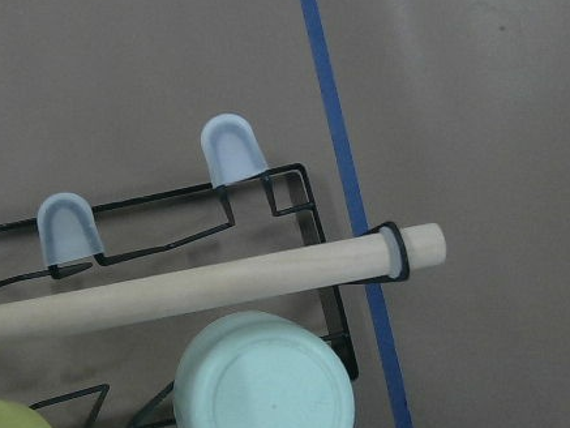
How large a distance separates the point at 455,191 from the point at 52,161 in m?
0.25

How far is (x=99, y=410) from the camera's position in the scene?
344mm

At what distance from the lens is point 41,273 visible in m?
0.35

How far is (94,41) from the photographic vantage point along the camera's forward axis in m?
0.38

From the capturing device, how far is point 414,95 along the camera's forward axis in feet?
1.28

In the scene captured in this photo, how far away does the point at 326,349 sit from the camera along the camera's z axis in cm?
20.3

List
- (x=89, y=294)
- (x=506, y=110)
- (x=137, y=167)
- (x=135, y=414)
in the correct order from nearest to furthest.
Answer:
1. (x=89, y=294)
2. (x=135, y=414)
3. (x=137, y=167)
4. (x=506, y=110)

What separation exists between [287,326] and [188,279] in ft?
0.13

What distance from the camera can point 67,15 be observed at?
0.38 metres

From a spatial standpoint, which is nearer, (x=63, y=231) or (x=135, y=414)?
(x=63, y=231)

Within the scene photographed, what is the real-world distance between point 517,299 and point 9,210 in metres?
0.31

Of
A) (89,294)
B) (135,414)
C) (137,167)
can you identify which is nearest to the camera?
(89,294)

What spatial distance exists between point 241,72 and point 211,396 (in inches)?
9.49

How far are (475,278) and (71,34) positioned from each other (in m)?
0.29

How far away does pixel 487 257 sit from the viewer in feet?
1.25

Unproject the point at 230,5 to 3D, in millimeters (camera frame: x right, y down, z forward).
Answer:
(-35, -134, 391)

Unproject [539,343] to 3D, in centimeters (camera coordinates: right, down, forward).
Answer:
(15.2, 7.8, 37.5)

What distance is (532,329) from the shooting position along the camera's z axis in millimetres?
376

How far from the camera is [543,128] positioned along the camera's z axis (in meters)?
0.40

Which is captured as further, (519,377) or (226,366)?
(519,377)

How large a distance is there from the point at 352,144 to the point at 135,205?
141 millimetres

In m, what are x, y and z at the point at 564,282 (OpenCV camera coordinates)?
(0.169, 0.042, 0.382)
